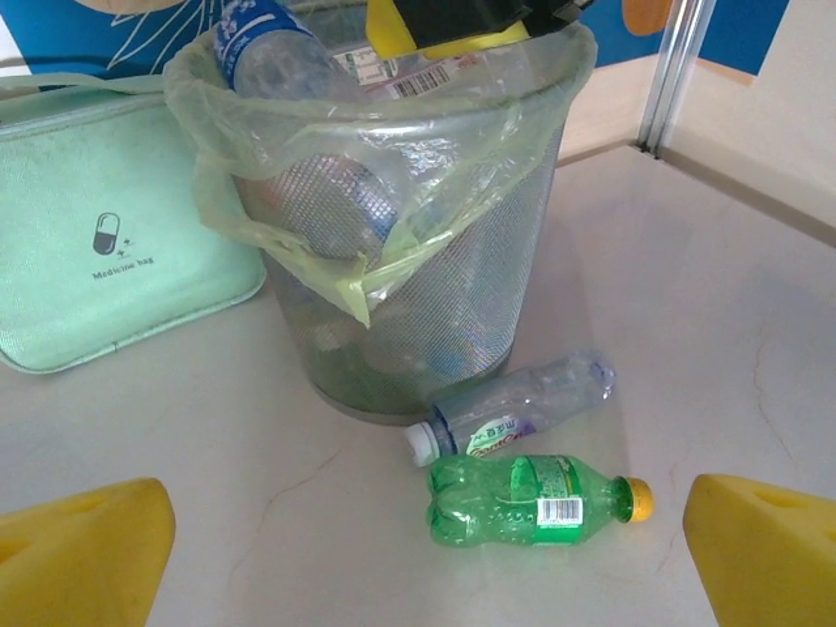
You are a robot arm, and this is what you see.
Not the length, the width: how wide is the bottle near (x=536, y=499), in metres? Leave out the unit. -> 0.057
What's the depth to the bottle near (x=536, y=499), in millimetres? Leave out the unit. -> 339
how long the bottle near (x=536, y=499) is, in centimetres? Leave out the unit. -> 15.9
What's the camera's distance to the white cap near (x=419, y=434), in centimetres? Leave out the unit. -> 39.5
